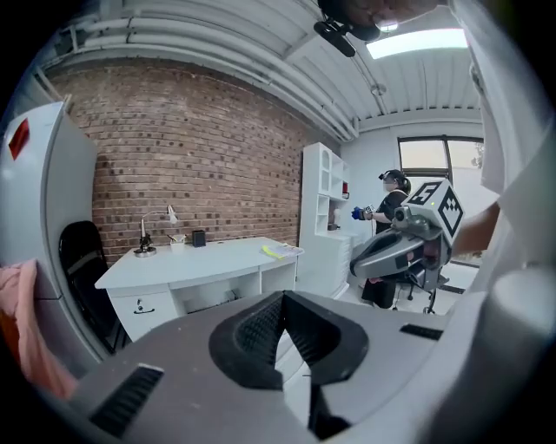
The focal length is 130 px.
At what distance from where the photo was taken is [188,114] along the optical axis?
0.784m

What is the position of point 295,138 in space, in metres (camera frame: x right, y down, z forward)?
(0.208, -1.151, 1.577)

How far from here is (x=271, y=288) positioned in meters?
1.202

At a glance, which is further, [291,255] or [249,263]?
[291,255]

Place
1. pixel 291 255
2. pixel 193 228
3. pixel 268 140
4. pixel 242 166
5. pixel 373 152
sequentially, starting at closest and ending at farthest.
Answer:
1. pixel 291 255
2. pixel 193 228
3. pixel 242 166
4. pixel 268 140
5. pixel 373 152

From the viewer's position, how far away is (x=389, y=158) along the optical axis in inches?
68.34

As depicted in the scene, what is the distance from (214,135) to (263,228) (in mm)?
1040

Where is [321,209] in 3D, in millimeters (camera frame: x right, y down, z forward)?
(560, -189, 1718)

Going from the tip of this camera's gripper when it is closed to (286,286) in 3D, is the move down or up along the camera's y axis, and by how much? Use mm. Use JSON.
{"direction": "down", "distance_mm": 480}

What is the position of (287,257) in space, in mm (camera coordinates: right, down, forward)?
(48, 221, 817)

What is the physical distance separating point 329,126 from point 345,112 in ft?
1.631

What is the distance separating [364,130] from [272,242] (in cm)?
266.8

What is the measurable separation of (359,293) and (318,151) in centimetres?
186.2

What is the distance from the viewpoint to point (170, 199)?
0.835m

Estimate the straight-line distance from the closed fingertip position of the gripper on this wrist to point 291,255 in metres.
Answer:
0.748

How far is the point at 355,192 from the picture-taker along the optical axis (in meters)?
2.248

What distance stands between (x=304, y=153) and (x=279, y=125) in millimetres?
482

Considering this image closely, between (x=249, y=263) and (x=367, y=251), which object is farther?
(x=249, y=263)

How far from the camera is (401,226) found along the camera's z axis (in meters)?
0.155

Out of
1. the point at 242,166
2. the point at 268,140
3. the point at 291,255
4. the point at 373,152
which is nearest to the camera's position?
the point at 291,255

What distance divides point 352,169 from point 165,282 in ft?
9.686

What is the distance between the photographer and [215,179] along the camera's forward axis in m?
1.042

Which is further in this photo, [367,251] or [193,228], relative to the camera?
[193,228]

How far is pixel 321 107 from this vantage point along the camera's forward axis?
4.596ft

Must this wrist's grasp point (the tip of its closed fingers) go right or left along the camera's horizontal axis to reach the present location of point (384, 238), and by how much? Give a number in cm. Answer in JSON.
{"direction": "right", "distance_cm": 16.2}

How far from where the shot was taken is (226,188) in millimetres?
1116

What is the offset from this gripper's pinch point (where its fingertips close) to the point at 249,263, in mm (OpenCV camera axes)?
(-181, 172, 602)
